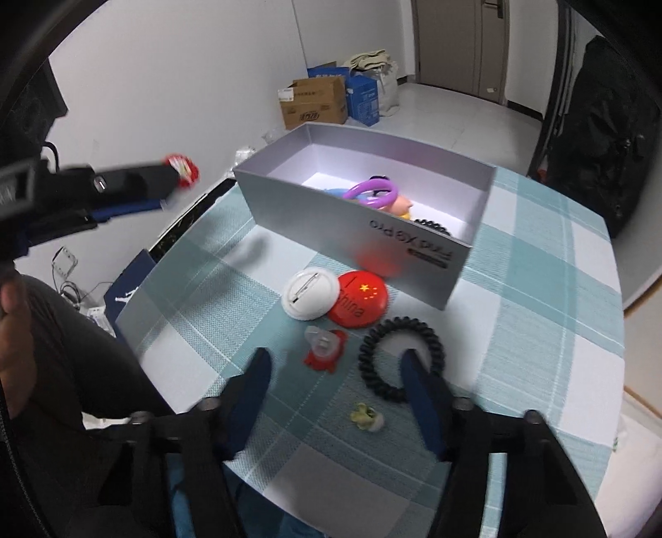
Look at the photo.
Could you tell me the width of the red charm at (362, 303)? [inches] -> ~1.2 in
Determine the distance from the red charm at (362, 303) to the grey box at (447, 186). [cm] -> ~12.1 cm
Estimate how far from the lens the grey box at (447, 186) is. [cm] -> ~18.4 cm
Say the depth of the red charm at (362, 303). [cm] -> ~16.1 cm
